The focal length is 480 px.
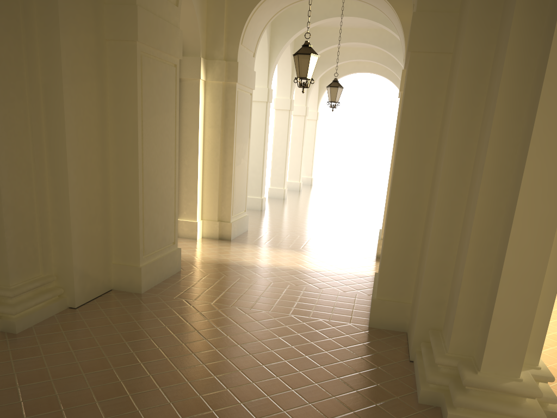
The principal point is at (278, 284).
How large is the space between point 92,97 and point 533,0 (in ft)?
17.1

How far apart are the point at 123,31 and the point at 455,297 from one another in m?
5.46

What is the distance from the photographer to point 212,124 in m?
10.9

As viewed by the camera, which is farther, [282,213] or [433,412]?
[282,213]

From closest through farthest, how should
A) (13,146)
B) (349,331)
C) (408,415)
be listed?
(408,415), (13,146), (349,331)

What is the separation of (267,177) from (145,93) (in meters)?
23.9

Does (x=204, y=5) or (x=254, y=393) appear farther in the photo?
(x=204, y=5)

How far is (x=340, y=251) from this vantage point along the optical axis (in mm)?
11354

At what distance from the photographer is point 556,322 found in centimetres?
754

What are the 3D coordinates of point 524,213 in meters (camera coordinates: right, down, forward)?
(2.08, -0.60, 4.04)

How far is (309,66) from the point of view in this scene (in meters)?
8.64

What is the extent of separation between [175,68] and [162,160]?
1497 millimetres

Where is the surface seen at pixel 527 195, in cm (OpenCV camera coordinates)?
(209, -75, 399)

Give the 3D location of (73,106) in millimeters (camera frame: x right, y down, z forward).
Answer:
(-2591, -2253, 6011)

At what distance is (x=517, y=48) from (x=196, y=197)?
815cm

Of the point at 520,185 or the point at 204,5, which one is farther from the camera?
the point at 204,5

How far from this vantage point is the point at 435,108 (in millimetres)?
5859

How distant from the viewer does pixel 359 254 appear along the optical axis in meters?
11.2

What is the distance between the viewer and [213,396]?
4683 millimetres

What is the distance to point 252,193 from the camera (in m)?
16.6

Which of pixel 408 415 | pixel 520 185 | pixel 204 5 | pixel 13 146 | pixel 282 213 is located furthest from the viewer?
pixel 282 213

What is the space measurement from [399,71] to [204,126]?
46.0 feet

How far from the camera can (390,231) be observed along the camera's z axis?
639 centimetres
